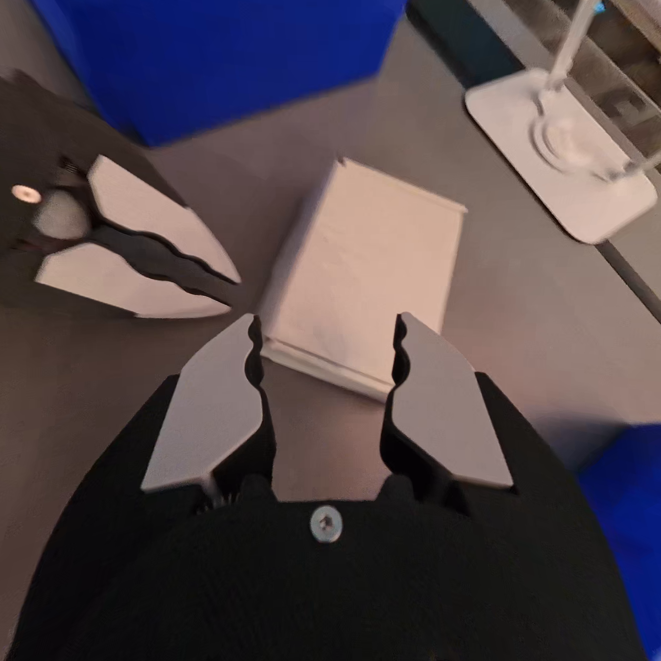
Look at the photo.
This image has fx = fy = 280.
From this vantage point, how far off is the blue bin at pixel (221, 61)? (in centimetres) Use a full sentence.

Along the camera's viewing axis, the blue bin at pixel (221, 61) is 21.4 cm out.

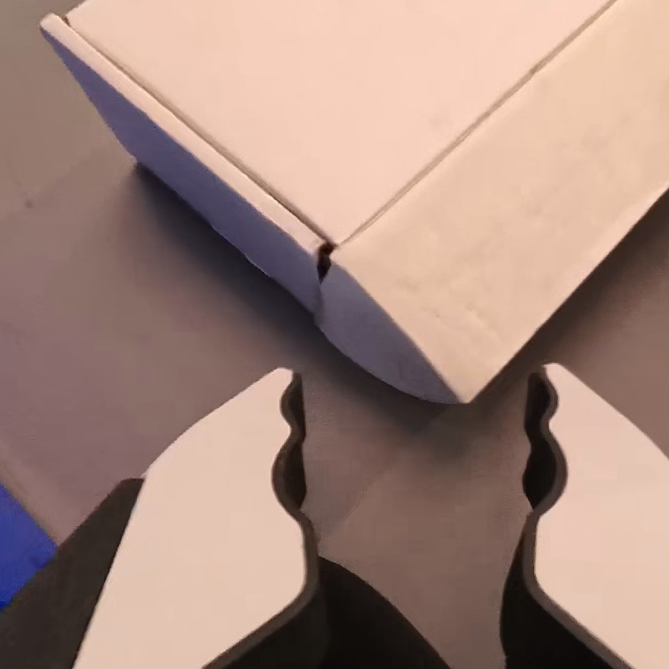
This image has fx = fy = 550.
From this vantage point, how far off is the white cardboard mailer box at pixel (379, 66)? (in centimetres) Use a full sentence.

Along the camera's viewing axis, the white cardboard mailer box at pixel (379, 66) is 16.1 cm out.

